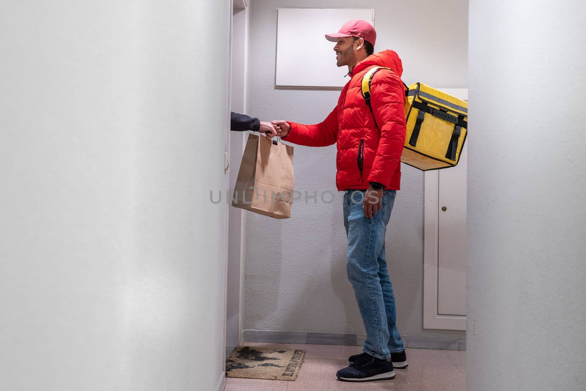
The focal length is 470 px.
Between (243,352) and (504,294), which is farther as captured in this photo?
(243,352)

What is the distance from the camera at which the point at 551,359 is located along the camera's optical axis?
1.13 metres

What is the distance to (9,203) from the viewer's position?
0.48 meters

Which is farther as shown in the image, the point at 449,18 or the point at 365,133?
the point at 449,18

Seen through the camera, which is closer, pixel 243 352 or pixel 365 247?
pixel 365 247

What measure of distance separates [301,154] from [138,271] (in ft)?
6.70

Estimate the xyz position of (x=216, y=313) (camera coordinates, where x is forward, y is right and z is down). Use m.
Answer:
(1.71, -0.28, 0.43)

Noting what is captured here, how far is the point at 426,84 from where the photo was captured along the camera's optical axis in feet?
9.32

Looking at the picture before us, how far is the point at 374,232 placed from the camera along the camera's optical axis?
2074 millimetres

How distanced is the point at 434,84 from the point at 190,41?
6.28 ft

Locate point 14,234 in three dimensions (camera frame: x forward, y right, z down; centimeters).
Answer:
(49, -29, 4)

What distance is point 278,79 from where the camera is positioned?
2824 mm

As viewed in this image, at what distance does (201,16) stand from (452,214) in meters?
1.92

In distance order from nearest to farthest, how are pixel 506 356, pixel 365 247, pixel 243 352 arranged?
pixel 506 356
pixel 365 247
pixel 243 352

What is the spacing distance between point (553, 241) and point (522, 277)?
0.45ft

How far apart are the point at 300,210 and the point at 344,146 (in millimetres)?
754

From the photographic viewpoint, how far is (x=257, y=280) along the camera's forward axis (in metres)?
2.81

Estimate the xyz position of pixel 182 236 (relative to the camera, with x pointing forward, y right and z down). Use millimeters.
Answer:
(1188, -280, 104)

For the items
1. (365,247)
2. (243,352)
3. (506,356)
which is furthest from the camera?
(243,352)

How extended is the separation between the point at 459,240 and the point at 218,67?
5.85ft

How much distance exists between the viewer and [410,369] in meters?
2.30

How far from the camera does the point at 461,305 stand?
2746 mm

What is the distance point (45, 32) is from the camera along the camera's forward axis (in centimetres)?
54
